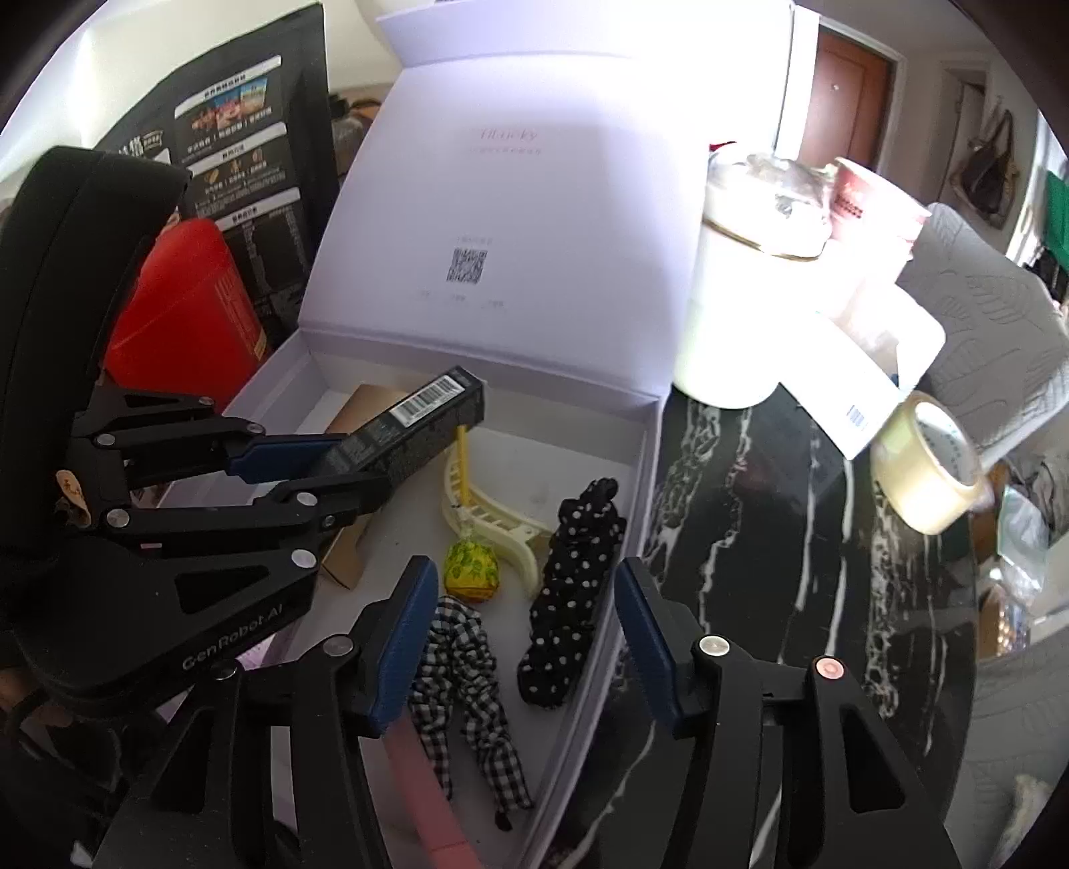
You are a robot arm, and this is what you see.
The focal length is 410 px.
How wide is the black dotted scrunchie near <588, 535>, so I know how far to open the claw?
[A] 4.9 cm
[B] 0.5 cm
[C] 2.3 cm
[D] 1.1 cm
C
